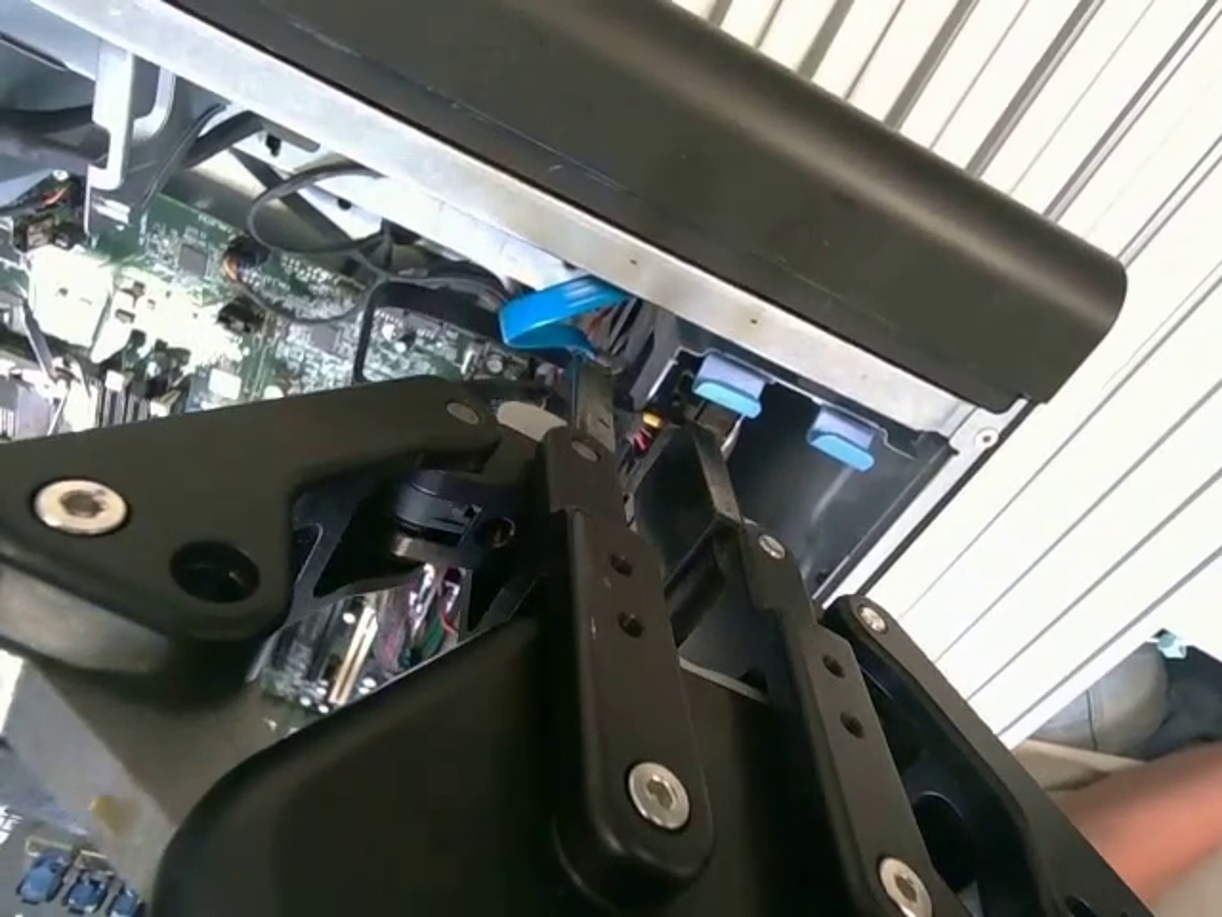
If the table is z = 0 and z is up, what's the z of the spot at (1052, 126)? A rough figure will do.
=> 0 cm
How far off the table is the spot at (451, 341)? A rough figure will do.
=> 0 cm
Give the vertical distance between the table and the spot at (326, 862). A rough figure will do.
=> 28 cm
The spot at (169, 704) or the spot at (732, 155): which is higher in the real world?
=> the spot at (169, 704)
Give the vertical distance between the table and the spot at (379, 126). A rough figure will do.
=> 16 cm
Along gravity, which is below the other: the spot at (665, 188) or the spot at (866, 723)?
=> the spot at (665, 188)
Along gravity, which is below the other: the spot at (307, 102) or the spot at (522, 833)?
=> the spot at (307, 102)
